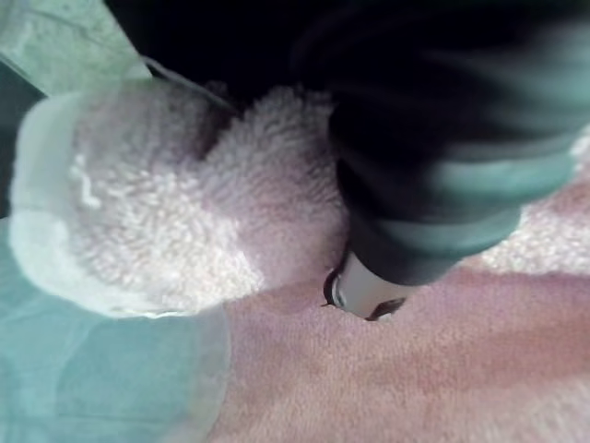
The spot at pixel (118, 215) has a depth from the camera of 83 mm.
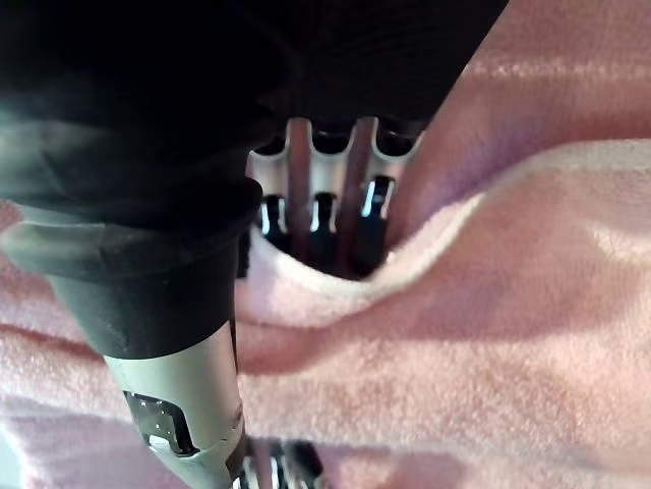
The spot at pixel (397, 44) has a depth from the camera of 62 mm.
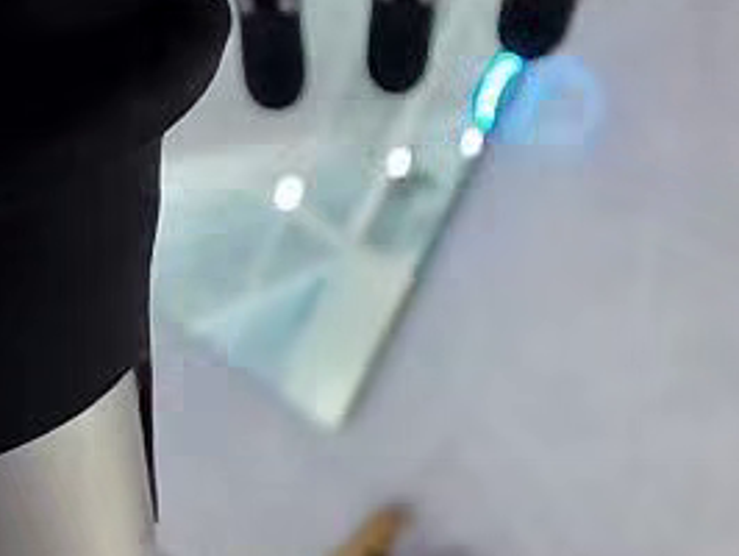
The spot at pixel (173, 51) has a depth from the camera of 58 mm.
